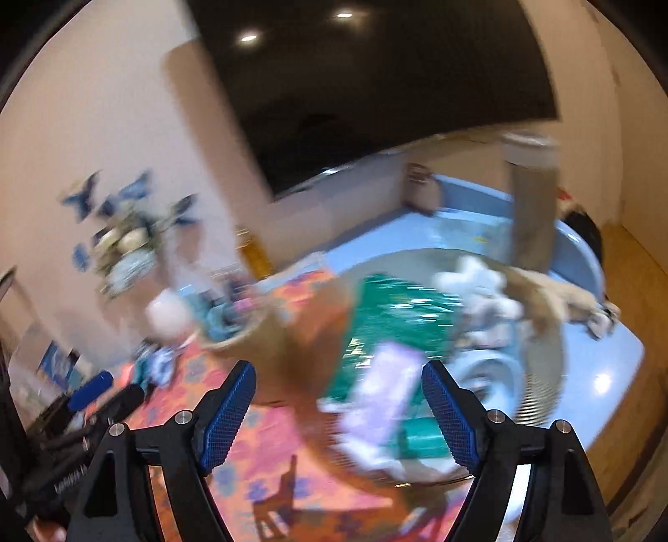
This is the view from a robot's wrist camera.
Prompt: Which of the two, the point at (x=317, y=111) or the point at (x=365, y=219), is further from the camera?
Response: the point at (x=365, y=219)

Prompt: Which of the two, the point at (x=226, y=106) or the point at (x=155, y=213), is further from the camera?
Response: the point at (x=155, y=213)

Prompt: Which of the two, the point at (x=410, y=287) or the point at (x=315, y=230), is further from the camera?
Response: the point at (x=315, y=230)

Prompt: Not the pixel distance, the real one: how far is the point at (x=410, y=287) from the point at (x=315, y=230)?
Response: 0.365 metres

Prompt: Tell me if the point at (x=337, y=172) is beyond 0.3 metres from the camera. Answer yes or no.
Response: yes

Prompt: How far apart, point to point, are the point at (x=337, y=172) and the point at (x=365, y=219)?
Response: 0.190 metres

